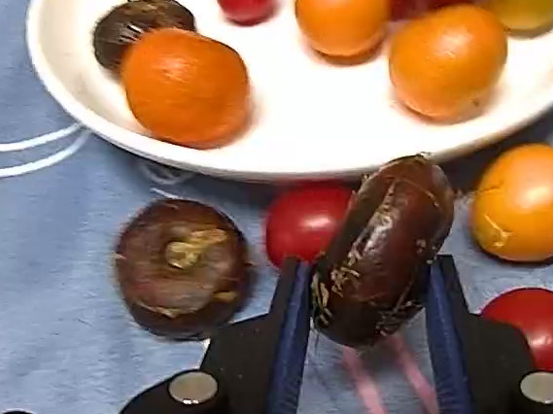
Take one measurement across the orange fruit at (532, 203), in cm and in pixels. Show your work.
Physical size ≈ 3.6 cm
Opposite edges: (532, 144), (532, 263)
Size in pixels = 263 - 144 = 119 px
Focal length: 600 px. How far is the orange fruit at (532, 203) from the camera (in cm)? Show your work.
Distance from the camera = focal length × physical size / size in pixels = 600 × 3.6 / 119 = 18.2 cm
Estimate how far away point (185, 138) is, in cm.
18.9
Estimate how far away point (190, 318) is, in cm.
15.3
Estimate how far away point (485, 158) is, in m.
0.209
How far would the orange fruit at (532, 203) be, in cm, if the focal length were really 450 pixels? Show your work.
Distance from the camera = focal length × physical size / size in pixels = 450 × 3.6 / 119 = 13.6 cm
